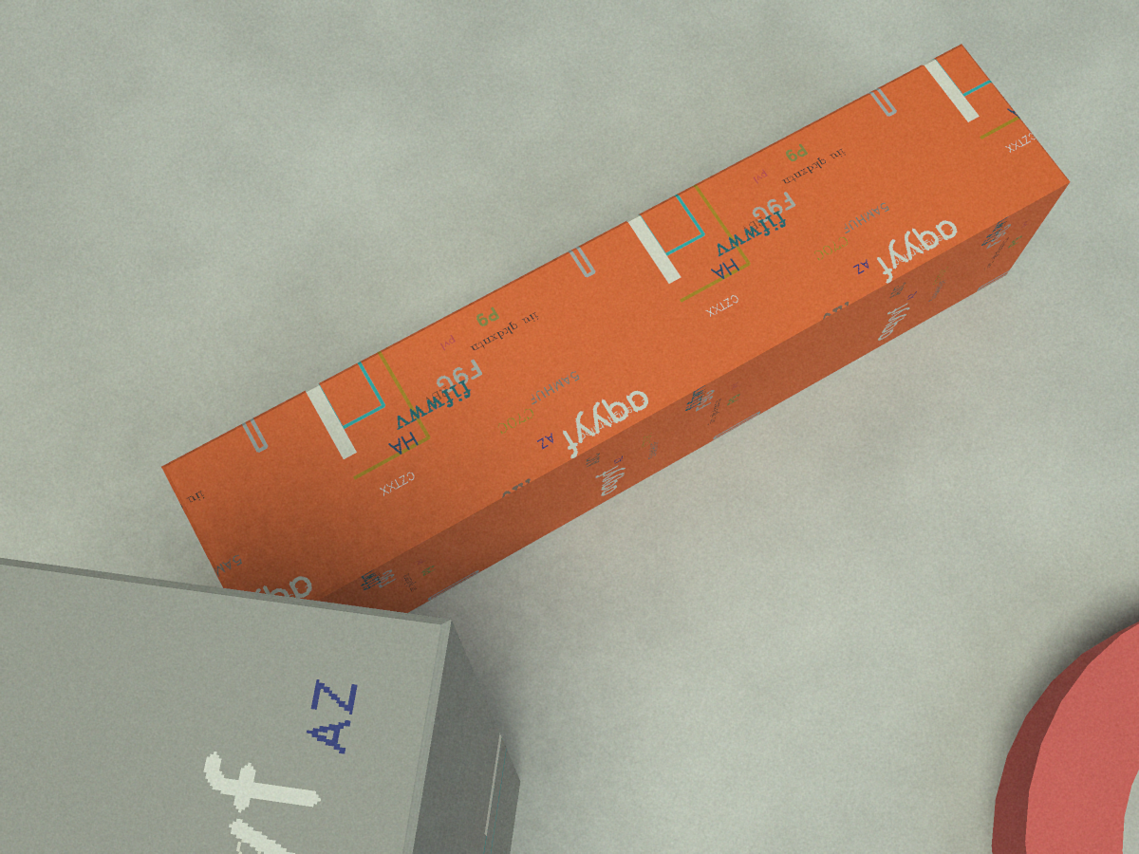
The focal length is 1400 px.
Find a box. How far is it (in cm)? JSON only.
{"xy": [625, 350], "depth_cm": 28.9}
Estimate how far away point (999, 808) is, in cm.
30.3
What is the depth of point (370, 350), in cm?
34.2
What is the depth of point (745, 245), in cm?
29.7
